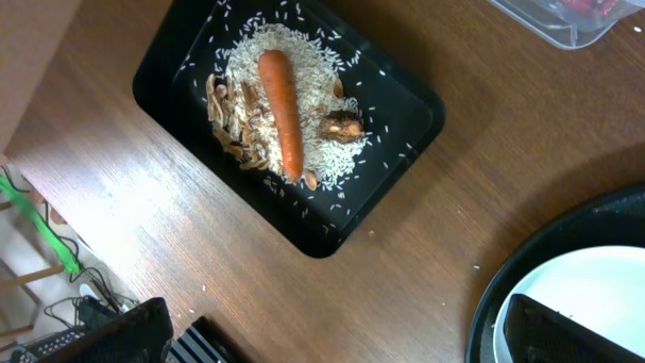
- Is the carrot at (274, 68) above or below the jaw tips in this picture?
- In the picture, the carrot at (274, 68) is above the jaw tips.
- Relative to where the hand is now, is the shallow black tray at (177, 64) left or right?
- Left for the shallow black tray at (177, 64).
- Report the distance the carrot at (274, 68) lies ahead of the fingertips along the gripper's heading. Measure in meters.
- 0.266 m ahead.
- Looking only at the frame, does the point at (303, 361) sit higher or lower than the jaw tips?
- The point at (303, 361) is lower in the frame.
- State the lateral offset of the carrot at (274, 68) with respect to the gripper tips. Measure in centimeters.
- Probably 6.2 cm left.
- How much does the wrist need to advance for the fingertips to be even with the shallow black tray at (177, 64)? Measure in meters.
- Still 0.324 m.
